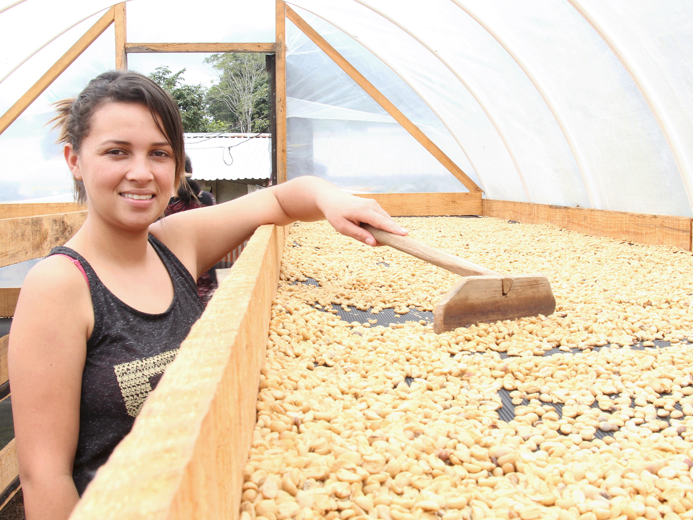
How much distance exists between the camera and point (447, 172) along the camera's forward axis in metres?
7.41

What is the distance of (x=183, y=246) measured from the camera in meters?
1.67

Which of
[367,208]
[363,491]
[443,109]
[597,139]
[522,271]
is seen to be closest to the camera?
[363,491]

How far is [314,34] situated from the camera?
7225mm

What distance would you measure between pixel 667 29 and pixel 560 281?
2.04m

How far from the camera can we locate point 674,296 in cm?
209

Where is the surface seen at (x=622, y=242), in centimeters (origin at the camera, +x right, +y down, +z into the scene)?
(208, -13, 385)

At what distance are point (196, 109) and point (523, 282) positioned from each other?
922 inches

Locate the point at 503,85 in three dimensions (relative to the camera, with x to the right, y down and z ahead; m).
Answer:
(1.66, -1.84, 5.42)

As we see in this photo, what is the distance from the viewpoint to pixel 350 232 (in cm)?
187

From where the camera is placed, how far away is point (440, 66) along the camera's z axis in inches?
246

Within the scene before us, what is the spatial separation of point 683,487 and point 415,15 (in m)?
5.53

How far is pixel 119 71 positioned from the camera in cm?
138

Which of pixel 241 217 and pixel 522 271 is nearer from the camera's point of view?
pixel 241 217

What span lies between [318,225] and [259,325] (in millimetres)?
4156

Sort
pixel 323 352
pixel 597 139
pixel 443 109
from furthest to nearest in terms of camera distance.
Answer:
1. pixel 443 109
2. pixel 597 139
3. pixel 323 352

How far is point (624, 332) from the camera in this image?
5.47 feet

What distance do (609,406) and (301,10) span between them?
722 centimetres

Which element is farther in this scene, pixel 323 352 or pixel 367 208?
pixel 367 208

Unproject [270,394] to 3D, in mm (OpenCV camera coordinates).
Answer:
(-162, 288, 1126)

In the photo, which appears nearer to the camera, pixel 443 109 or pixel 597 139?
pixel 597 139

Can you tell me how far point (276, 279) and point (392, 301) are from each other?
1.73 feet

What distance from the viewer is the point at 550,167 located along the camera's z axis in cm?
547
